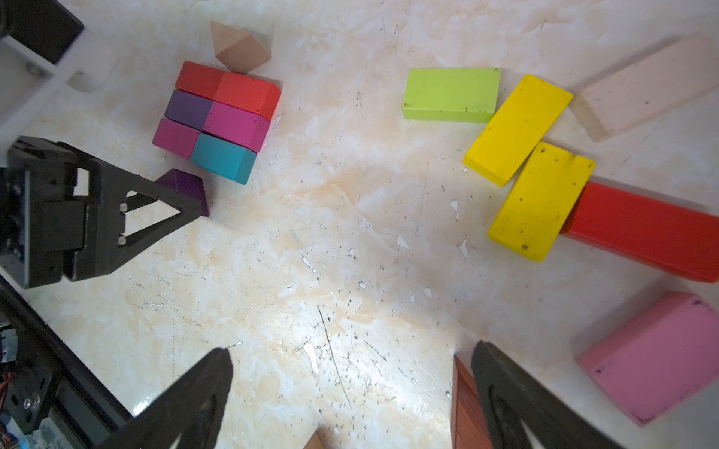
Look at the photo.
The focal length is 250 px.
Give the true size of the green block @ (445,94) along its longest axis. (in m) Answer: About 0.059 meters.
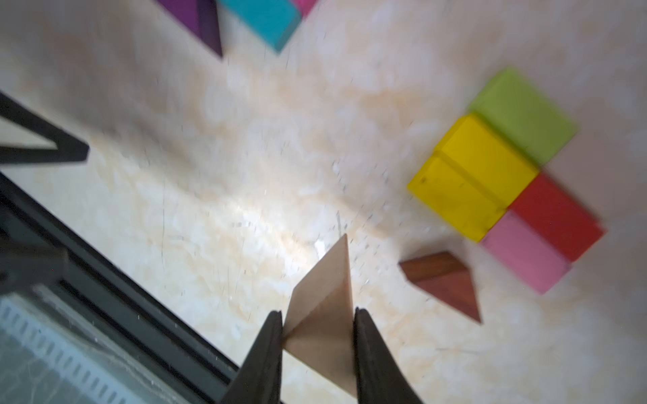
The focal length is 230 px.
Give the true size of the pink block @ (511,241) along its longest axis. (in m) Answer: About 0.060 meters.
